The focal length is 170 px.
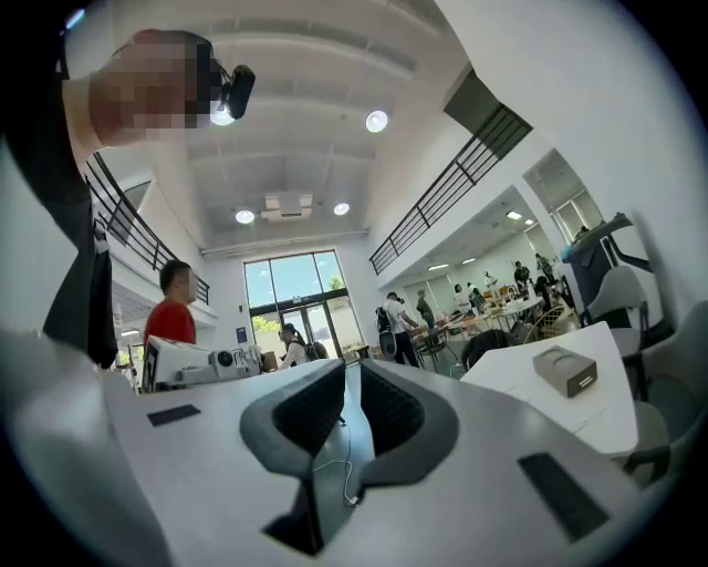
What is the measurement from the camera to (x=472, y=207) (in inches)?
114.15

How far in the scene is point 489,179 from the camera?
7.916 ft

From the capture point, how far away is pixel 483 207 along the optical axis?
268.2cm

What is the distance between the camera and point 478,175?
2631 millimetres

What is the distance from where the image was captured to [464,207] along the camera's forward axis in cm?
308.3

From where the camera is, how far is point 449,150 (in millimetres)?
2957
